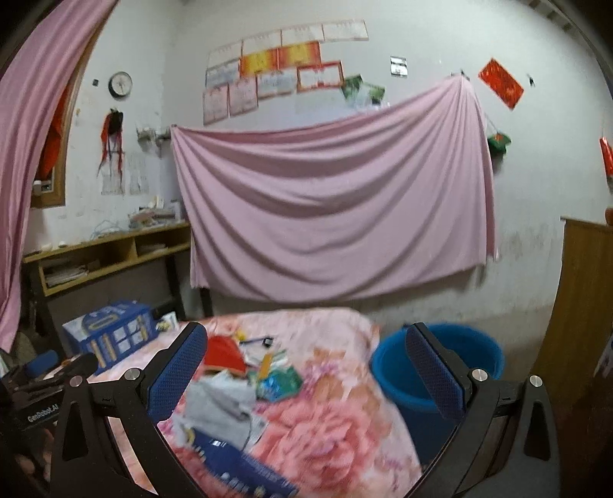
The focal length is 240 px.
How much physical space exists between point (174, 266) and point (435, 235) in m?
1.628

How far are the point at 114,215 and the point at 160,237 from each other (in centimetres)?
33.4

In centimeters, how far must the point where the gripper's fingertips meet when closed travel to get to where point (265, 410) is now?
18.1

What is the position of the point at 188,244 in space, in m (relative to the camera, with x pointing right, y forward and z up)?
(-0.680, 1.272, 0.066)

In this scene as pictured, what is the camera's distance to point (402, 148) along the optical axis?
1.015 m

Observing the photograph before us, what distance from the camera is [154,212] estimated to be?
43.77 inches

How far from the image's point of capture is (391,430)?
0.216 m

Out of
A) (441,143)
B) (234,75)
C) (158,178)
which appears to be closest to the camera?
(441,143)

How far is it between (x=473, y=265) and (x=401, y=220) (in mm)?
474

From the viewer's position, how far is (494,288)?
1.074 metres

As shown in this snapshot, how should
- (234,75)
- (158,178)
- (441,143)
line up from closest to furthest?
(441,143) < (234,75) < (158,178)

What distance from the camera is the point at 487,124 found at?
868mm

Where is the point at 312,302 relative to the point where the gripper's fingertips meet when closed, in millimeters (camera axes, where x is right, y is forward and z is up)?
(45, 1203, -231)

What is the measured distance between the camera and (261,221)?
4.016ft

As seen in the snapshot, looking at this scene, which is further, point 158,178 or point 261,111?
point 158,178

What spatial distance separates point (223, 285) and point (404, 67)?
1.652 metres

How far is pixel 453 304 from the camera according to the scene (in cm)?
115.5

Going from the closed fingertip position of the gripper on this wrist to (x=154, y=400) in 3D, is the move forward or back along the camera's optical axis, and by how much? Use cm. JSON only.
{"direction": "back", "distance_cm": 7.5}

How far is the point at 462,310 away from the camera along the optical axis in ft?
3.768

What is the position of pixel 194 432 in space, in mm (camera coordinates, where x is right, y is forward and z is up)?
(-101, 154, -163)

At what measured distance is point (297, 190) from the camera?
1.162m

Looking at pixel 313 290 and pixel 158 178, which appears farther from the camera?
pixel 158 178

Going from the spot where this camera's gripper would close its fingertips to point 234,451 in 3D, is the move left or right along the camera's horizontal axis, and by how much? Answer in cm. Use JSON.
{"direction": "left", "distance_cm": 6.1}

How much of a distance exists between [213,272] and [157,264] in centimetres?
49.1

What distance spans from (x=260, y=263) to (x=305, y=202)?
39.9cm

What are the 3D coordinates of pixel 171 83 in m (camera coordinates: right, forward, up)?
(-1.004, 1.210, 1.304)

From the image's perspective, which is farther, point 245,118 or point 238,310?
point 238,310
